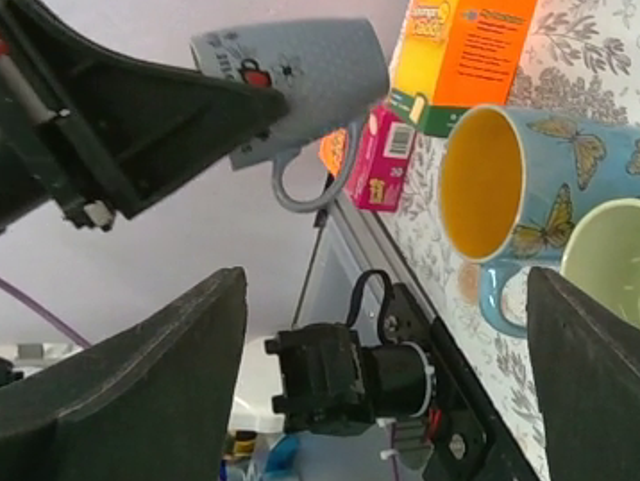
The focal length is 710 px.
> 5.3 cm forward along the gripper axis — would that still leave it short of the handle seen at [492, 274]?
yes
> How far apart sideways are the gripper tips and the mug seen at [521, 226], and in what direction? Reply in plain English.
The left-right offset of the mug seen at [521, 226] with respect to the end effector is 6.4 cm right.
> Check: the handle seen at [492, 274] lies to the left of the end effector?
no
